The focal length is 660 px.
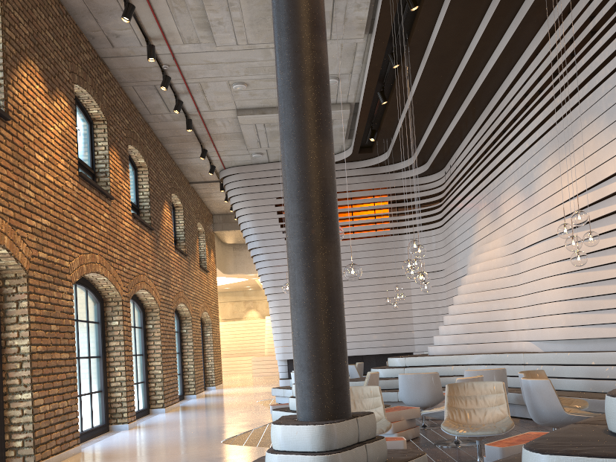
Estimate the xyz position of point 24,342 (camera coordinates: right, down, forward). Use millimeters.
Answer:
(-3162, 1242, 7243)

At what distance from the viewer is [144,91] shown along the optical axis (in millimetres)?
12654

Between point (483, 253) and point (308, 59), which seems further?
point (483, 253)

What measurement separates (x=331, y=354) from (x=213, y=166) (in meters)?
13.4

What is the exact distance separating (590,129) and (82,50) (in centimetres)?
725

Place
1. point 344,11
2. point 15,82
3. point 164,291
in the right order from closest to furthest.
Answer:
point 15,82
point 344,11
point 164,291

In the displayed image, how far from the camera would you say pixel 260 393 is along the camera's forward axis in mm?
17923

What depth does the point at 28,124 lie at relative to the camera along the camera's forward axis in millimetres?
7900

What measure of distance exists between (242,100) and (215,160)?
13.4 ft

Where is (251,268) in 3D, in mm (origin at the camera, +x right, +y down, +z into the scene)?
(-2623, 1762, 30289)

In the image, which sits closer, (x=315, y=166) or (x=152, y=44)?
(x=315, y=166)

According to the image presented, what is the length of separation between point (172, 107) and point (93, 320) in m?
4.91

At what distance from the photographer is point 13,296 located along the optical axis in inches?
289

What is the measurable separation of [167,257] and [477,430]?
35.3ft

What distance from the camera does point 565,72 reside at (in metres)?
8.71

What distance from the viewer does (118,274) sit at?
36.4ft

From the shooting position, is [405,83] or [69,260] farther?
[405,83]

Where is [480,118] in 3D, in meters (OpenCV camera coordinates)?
(3.30, -2.12, 12.81)

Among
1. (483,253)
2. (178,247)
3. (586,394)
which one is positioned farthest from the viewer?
(178,247)

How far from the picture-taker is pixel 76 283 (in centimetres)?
986

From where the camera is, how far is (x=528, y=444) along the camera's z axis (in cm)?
270

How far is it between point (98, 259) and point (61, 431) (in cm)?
297

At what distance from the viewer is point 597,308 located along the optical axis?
27.0 ft
